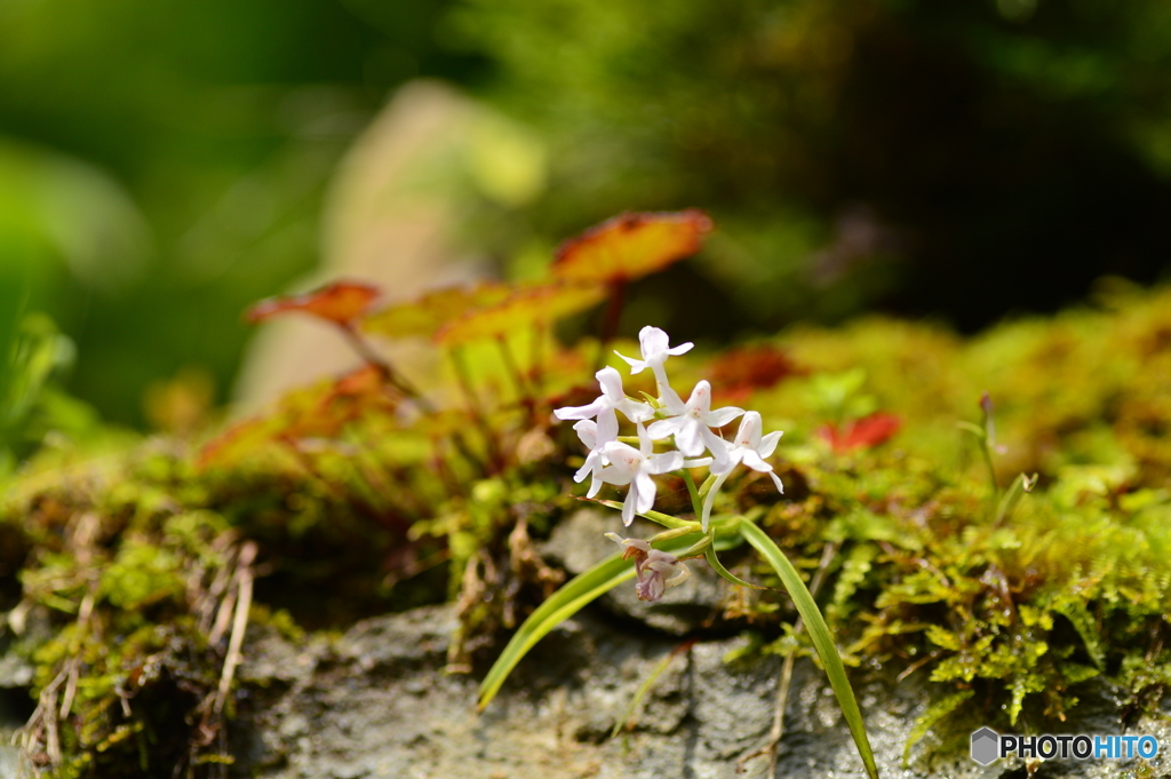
1. Looking at the narrow grass-like leaf @ x=566, y=610, how wide is it? (in cm) Reply in plain English.
Just about 0.5cm.
2. Which is farther out, the white flower @ x=745, y=454 or the narrow grass-like leaf @ x=566, y=610? Reply in plain English.
Probably the narrow grass-like leaf.
3. How much is the width of the flower cluster? (in cm) Reply in plain English.
It's about 3.4cm across.
